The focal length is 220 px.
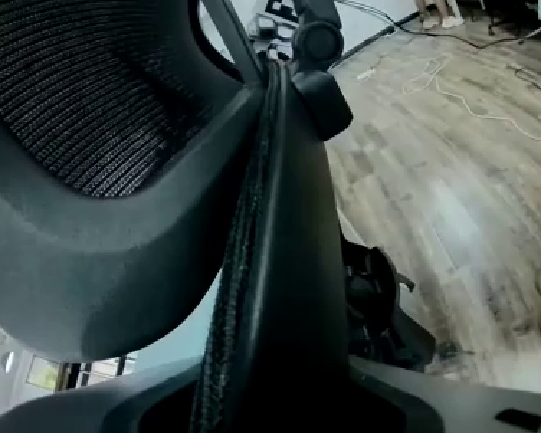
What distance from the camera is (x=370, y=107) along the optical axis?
2196mm

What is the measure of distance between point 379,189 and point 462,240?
69.3 cm

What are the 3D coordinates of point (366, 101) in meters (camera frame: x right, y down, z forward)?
(1.094, -1.366, 2.328)

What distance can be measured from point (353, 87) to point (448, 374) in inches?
128.70

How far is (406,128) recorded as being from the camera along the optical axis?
1.65 meters

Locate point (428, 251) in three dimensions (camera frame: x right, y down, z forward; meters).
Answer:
(0.840, 0.160, 1.000)

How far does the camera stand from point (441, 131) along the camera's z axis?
1.38 meters

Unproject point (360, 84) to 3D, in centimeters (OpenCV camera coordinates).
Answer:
(118.9, -181.7, 266.1)

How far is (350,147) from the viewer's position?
2019 millimetres

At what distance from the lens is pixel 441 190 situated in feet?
3.76

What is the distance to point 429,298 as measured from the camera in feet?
2.78

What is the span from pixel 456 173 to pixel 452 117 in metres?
0.62

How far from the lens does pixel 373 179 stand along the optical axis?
1584 mm

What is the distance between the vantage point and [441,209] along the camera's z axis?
1.08 metres

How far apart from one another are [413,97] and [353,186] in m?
1.20

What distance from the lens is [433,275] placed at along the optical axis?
0.91 m

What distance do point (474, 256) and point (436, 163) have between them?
0.73 meters
